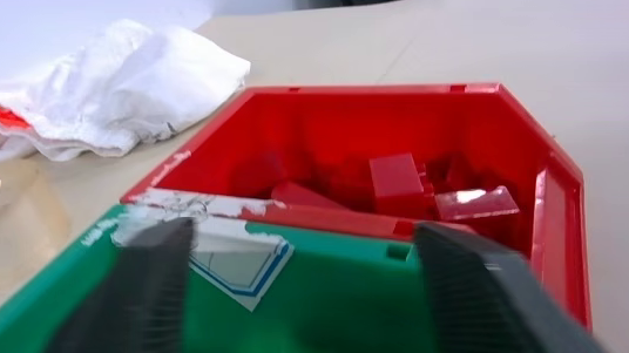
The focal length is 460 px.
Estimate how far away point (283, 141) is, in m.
0.286
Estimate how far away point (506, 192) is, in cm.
19.8
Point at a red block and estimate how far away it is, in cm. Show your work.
Pixel: (397, 182)
Opposite edges: (373, 191), (423, 184)
Span in pixels = √((423 - 373)² + (191 - 184)²) = 50 px
Actual span ≈ 2.2 cm
Depth = focal length · actual span / span in pixels = 460 · 2.2 / 50 = 20.2 cm
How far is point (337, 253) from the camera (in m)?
0.154
